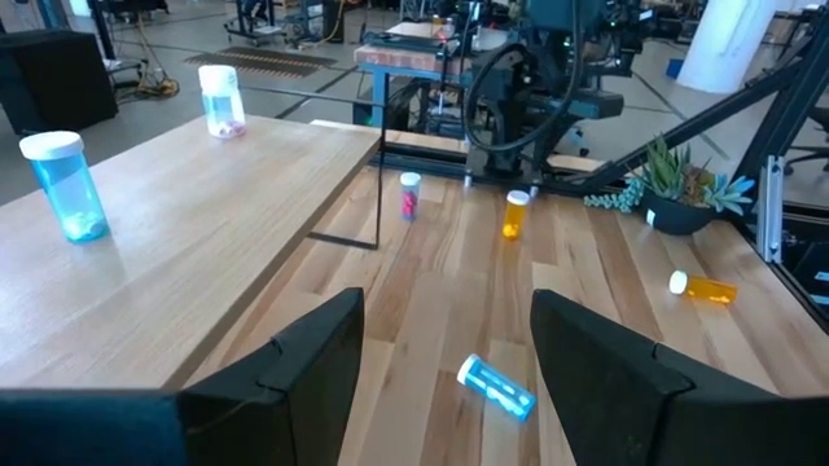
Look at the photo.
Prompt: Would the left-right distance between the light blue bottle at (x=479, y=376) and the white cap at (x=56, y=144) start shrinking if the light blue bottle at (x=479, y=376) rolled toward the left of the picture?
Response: yes

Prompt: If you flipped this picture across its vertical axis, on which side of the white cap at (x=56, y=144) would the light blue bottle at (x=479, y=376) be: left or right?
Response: left

